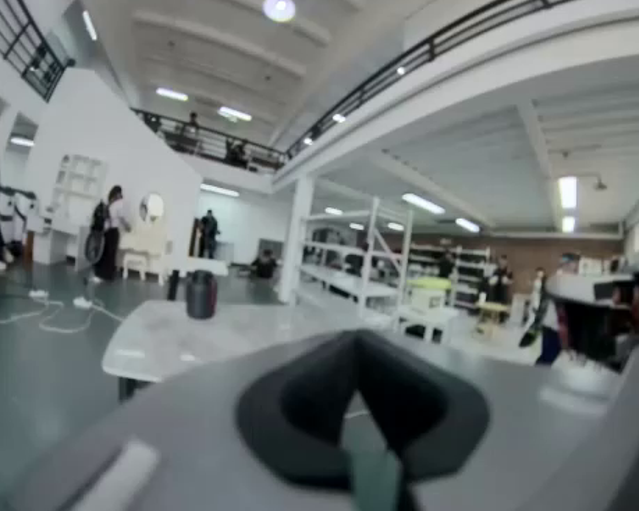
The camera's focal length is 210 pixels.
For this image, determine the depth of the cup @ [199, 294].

Around 0.88 m

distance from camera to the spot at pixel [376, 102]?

Around 1.79 m

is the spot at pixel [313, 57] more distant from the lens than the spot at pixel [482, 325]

Yes

